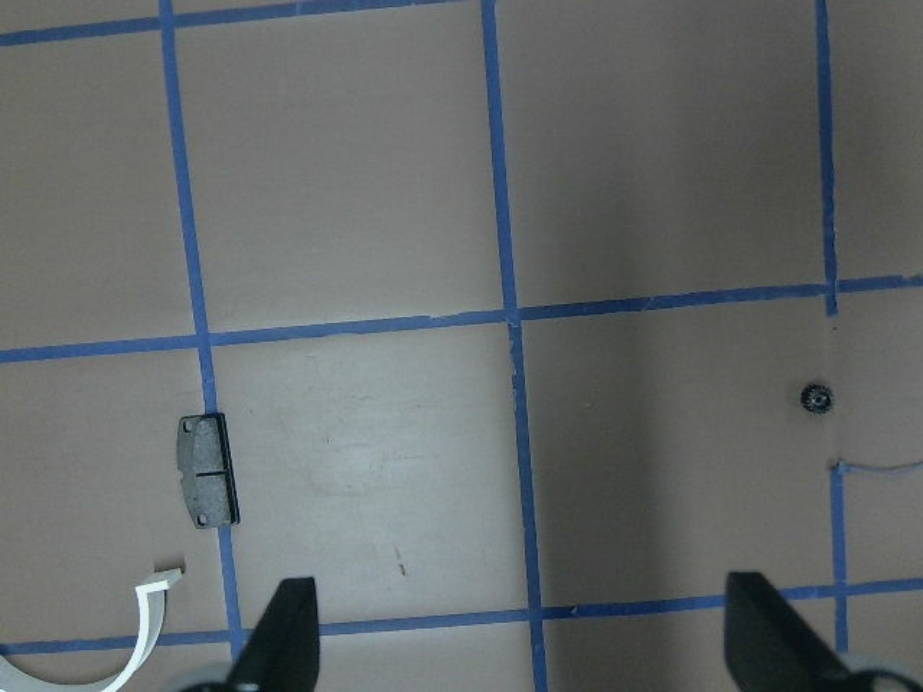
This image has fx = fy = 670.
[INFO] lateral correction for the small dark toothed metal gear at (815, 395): Right
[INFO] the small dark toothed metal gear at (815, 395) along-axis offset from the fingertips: 35.3 centimeters
